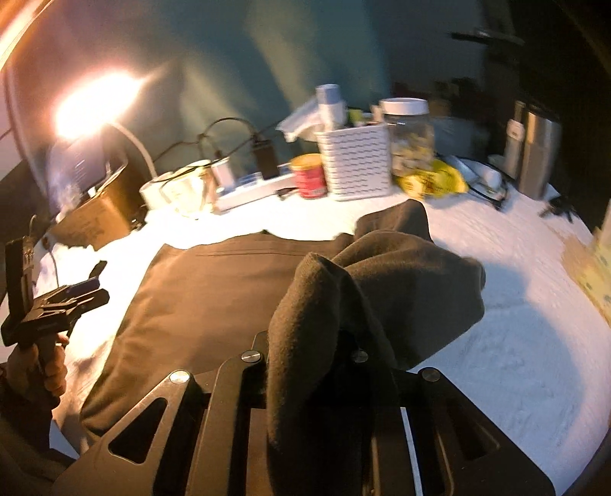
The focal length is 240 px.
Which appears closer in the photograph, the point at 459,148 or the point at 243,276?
the point at 243,276

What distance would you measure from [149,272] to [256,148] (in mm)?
268

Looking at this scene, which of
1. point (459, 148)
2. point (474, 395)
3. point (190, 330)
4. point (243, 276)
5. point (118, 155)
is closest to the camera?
point (474, 395)

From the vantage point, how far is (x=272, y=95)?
1.091ft

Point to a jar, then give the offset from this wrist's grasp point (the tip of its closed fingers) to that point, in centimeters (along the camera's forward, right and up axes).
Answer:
(408,134), offset (14.5, 14.4, 19.3)

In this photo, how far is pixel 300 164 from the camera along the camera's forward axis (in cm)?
35.2

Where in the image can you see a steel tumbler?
(538, 152)

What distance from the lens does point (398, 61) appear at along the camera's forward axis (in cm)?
33.2

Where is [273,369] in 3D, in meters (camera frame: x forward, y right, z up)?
(0.066, -0.009, -0.038)

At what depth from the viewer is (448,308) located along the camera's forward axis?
10.5 centimetres

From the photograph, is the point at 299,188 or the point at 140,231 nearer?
the point at 299,188

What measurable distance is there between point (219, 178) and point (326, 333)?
395 mm

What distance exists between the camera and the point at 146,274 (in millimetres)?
296

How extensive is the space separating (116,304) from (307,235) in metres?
0.325

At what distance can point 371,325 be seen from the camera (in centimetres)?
9.3

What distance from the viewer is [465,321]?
106mm

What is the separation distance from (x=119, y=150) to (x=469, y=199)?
68.0 centimetres

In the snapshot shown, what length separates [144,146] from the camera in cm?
40.3

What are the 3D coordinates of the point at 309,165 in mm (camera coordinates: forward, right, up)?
(343, 10, 125)
